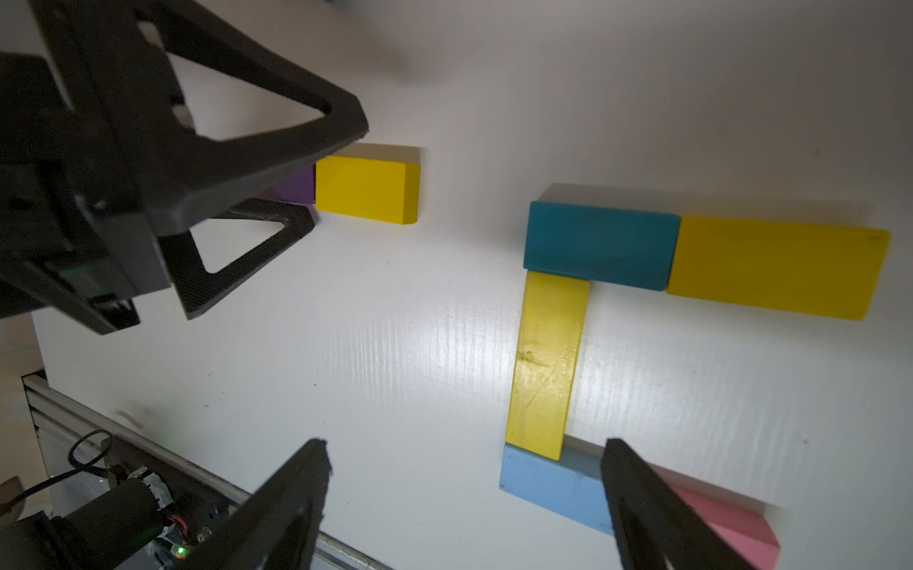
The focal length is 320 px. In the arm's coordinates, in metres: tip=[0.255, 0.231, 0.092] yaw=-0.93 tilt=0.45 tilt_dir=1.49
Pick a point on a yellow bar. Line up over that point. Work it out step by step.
Yellow bar: at (545, 365)
Spot straight below the gripper: (512, 361)
Gap right in the image: about 0.017 m
Gap up in the image: about 0.001 m
Image right, in the arm's axes = (cos(yaw), sin(yaw)) = (cos(-0.93), sin(-0.93)) = (0.598, -0.802)
Image up, in the arm's axes = (-sin(yaw), cos(yaw)) = (0.802, 0.598)
Move = gap right * image right + gap up * image up = 0.017 * (0.598, -0.802) + 0.001 * (0.802, 0.598) = (0.011, -0.013) m
Target = tip + move = (0.255, 0.231) + (0.011, -0.013) = (0.266, 0.218) m
Distance to move = sqrt(0.011^2 + (-0.013)^2) = 0.017 m
Lined up to begin with (within 0.02 m)? 0.017 < 0.02, so yes
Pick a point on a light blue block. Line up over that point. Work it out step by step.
Light blue block: at (548, 482)
Spot straight below the gripper: (512, 361)
Gap right in the image: about 0.021 m
Gap up in the image: about -0.057 m
Image right, in the arm's axes = (cos(yaw), sin(yaw)) = (cos(-0.93), sin(-0.93)) = (0.598, -0.802)
Image up, in the arm's axes = (-sin(yaw), cos(yaw)) = (0.802, 0.598)
Move = gap right * image right + gap up * image up = 0.021 * (0.598, -0.802) + (-0.057) * (0.802, 0.598) = (-0.033, -0.051) m
Target = tip + move = (0.255, 0.231) + (-0.033, -0.051) = (0.222, 0.180) m
Distance to move = sqrt((-0.033)^2 + (-0.051)^2) = 0.061 m
Lined up to begin with (within 0.02 m)? 0.061 >= 0.02, so no
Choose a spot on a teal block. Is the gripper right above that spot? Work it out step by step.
Teal block: at (597, 244)
Spot straight below the gripper: (512, 361)
Gap right in the image: about 0.037 m
Gap up in the image: about 0.057 m
Image right, in the arm's axes = (cos(yaw), sin(yaw)) = (cos(-0.93), sin(-0.93)) = (0.598, -0.802)
Image up, in the arm's axes = (-sin(yaw), cos(yaw)) = (0.802, 0.598)
Move = gap right * image right + gap up * image up = 0.037 * (0.598, -0.802) + 0.057 * (0.802, 0.598) = (0.068, 0.004) m
Target = tip + move = (0.255, 0.231) + (0.068, 0.004) = (0.323, 0.235) m
Distance to move = sqrt(0.068^2 + 0.004^2) = 0.068 m
Lined up (within 0.02 m)? 0.068 >= 0.02, so no
